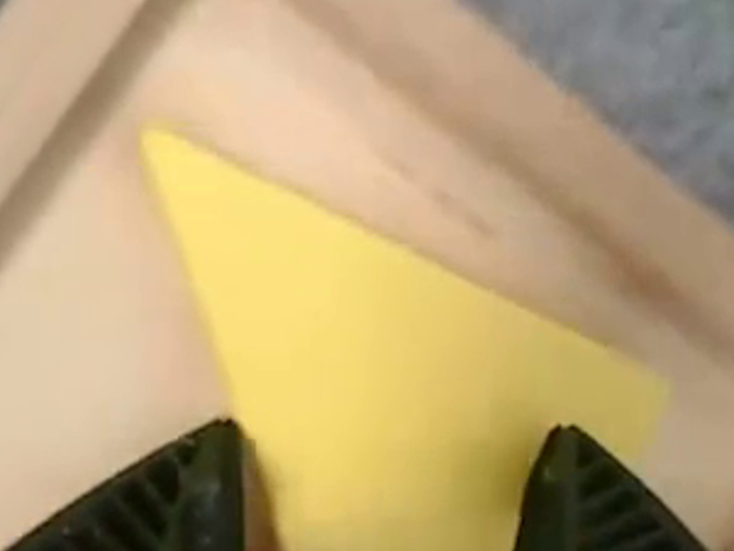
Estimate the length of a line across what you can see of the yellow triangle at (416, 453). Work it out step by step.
Actual size ≈ 5.2 cm
Edge pixels: (271, 505), (650, 371)
Size in the image = √((650 − 271)² + (505 − 371)²) = 402 px
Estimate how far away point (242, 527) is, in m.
0.119
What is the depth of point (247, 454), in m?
0.129
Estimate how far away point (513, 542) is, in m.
0.135
